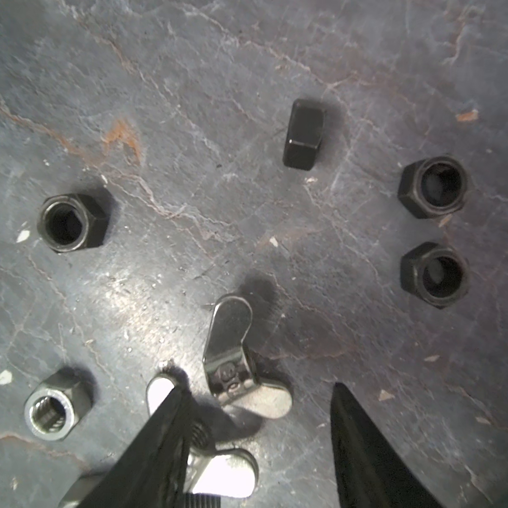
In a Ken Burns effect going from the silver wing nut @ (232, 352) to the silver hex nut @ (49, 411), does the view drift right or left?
left
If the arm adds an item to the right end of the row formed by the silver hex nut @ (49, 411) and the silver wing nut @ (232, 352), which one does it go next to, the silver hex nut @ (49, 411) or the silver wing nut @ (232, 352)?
the silver wing nut
